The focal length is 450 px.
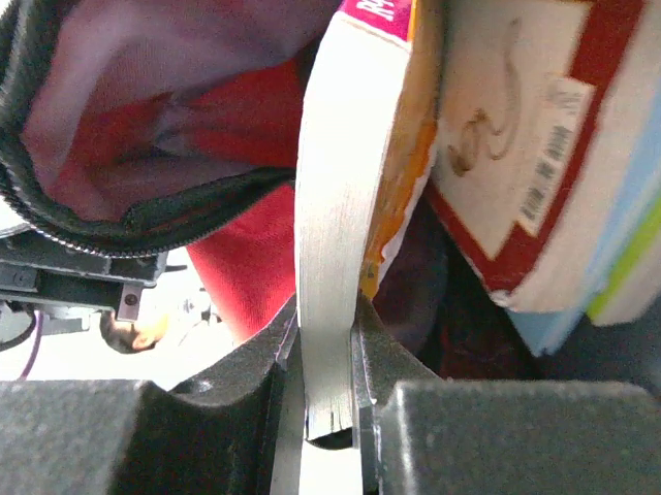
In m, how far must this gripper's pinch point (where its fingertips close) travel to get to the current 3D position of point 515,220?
0.099

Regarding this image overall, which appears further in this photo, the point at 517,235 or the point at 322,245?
the point at 517,235

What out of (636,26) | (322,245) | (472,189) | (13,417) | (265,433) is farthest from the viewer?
(472,189)

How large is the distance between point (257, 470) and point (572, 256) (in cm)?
16.3

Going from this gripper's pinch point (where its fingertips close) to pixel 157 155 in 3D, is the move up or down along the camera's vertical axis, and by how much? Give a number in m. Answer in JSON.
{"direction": "up", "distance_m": 0.049}

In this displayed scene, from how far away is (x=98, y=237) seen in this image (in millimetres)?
123

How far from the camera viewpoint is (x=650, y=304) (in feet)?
0.624

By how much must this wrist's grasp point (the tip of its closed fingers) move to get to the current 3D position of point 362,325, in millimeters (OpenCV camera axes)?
(7, 1, -41)

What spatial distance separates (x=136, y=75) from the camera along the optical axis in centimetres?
13.2

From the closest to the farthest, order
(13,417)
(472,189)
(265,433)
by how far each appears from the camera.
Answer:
(13,417) < (265,433) < (472,189)

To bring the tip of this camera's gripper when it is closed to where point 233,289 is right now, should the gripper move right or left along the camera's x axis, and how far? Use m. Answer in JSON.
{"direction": "left", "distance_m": 0.040}

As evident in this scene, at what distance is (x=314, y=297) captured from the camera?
0.103m

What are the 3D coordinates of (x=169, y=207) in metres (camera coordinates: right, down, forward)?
(-0.048, -0.012, 0.135)

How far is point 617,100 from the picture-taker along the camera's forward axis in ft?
0.482

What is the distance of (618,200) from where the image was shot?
16.3 centimetres

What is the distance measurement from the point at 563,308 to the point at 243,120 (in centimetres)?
15.8

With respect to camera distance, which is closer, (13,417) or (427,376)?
(13,417)

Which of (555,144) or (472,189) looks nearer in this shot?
(555,144)

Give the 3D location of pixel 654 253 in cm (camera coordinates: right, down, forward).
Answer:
(12.7, 0.2, 16.9)

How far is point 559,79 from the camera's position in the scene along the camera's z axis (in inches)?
6.55

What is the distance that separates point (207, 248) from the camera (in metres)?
0.189

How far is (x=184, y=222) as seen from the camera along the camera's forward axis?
136 millimetres

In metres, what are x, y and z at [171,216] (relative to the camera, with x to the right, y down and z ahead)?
(-0.047, -0.009, 0.134)

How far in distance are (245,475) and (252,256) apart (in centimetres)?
13.1

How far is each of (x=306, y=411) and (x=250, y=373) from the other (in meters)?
0.042

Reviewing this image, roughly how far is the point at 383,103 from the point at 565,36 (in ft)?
0.396

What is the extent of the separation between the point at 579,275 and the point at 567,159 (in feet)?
0.169
